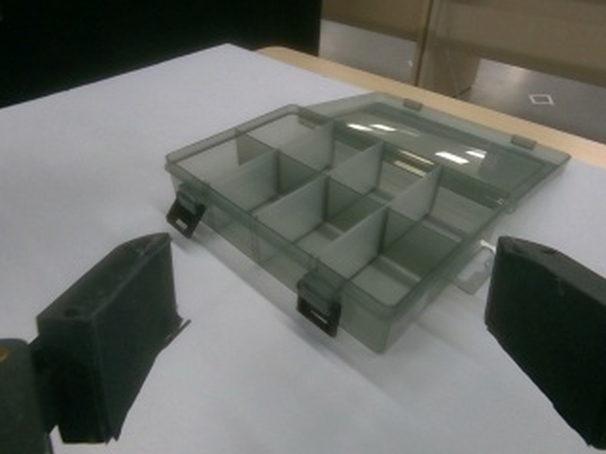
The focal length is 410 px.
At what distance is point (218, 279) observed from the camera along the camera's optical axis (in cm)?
25.2

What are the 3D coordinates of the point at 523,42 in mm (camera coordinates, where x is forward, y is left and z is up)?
(1307, -694, 582)

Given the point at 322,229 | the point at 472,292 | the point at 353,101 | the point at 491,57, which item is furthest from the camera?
the point at 491,57

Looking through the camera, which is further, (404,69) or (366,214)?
(404,69)

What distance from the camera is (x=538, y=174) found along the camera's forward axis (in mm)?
324

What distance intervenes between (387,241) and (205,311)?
117 mm

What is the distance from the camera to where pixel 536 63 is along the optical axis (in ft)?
4.25

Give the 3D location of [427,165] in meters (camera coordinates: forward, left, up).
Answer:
(0.285, -0.085, 0.042)

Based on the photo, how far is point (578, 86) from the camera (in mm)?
2005

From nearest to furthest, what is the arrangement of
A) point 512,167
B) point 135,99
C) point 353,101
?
1. point 512,167
2. point 353,101
3. point 135,99

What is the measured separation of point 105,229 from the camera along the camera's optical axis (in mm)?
286

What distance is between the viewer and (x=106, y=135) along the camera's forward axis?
1.290ft

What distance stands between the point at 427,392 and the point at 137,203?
238 millimetres

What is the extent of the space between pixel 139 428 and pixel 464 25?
5.296 ft

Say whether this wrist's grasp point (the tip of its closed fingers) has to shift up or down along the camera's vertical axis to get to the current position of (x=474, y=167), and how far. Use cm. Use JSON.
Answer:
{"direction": "up", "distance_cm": 5.8}

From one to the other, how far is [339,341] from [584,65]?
4.423 ft

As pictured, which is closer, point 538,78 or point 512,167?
point 512,167

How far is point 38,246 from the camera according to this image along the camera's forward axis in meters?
0.27

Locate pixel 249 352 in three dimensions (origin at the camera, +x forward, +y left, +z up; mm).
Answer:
(213, 28, -66)

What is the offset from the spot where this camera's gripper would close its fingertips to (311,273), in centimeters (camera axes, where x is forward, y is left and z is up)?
(9.6, 0.2, -1.5)

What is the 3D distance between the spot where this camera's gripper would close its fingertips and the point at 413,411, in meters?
0.12

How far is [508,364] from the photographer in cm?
21.1

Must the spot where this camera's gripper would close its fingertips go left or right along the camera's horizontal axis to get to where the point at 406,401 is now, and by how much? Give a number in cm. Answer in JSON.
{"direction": "right", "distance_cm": 4.3}

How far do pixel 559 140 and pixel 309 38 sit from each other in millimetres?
1124

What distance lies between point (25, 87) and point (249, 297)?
0.76m

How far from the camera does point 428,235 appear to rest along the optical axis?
0.23 metres
